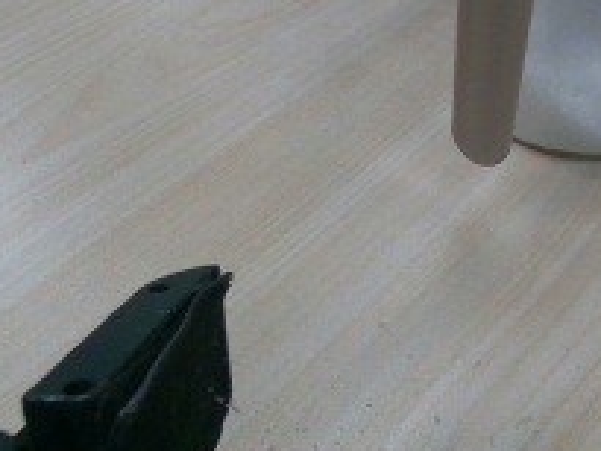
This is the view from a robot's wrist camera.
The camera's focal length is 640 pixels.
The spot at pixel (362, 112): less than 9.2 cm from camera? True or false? false
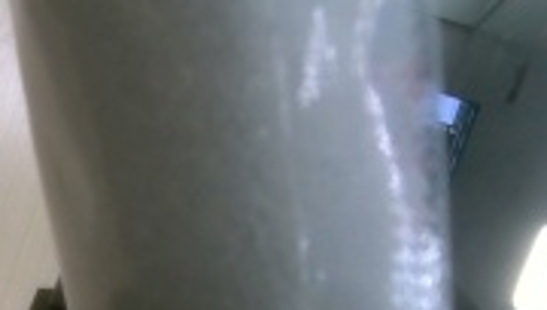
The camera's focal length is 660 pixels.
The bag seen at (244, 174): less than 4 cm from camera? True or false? false
